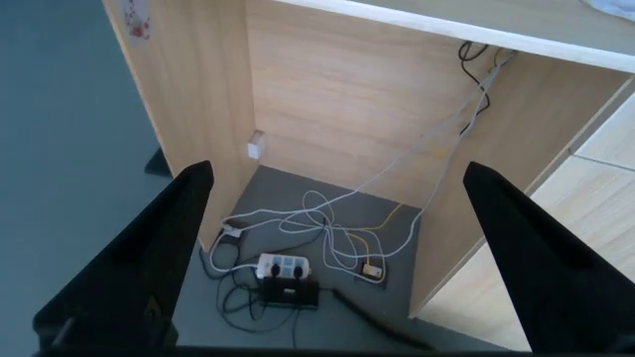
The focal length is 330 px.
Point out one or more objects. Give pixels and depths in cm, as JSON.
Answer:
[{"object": "power strip", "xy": [284, 267], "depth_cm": 111.0}]

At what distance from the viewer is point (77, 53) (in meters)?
1.769

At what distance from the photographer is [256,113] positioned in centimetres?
119.4

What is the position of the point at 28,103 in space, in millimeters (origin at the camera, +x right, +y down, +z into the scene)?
(-1330, -364, 1517)

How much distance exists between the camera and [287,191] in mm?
1321

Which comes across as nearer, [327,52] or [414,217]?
[327,52]

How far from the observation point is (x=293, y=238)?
1206mm

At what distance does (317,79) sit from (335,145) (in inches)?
10.41

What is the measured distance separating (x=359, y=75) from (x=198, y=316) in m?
0.881

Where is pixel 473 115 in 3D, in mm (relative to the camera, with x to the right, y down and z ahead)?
(439, -189, 926)

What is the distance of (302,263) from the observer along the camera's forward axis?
1124 mm

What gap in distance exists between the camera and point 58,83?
5.285ft

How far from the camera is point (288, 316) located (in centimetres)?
103.5

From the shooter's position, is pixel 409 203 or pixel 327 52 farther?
pixel 409 203

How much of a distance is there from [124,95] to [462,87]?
1.502 meters

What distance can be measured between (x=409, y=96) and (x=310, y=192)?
0.545 meters

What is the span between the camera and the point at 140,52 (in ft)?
1.994

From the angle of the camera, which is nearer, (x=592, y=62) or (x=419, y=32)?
(x=592, y=62)
